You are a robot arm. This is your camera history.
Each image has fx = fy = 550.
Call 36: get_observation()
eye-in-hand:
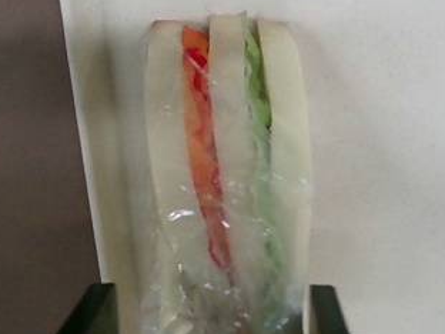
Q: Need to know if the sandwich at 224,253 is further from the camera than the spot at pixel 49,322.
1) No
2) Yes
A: 1) No
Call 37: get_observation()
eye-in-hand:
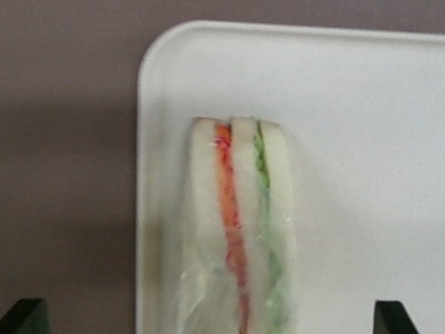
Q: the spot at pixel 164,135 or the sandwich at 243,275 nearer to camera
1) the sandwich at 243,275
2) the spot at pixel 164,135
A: 1) the sandwich at 243,275
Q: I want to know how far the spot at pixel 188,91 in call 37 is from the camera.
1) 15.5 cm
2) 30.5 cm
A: 2) 30.5 cm
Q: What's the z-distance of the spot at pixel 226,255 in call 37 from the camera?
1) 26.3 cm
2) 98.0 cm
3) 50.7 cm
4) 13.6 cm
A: 1) 26.3 cm
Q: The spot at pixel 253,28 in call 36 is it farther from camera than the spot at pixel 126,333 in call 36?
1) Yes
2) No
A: 2) No
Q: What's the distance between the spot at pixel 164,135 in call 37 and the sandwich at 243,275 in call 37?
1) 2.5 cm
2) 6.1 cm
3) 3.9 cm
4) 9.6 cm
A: 4) 9.6 cm
